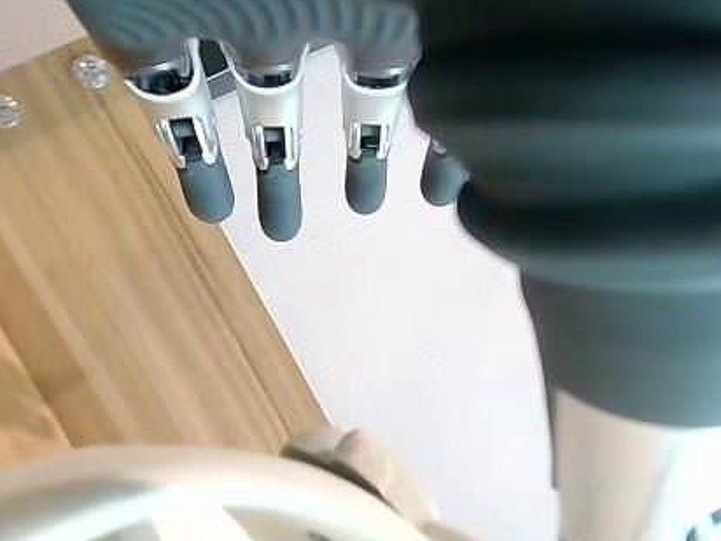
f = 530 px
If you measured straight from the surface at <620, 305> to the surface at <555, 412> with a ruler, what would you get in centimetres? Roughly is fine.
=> About 2 centimetres.
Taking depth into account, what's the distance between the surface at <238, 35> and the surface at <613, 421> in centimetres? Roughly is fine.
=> About 7 centimetres.
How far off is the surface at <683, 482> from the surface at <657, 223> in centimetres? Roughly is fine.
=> About 4 centimetres.
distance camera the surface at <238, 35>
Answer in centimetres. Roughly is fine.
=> About 7 centimetres.
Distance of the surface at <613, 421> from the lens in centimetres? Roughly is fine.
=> About 6 centimetres.
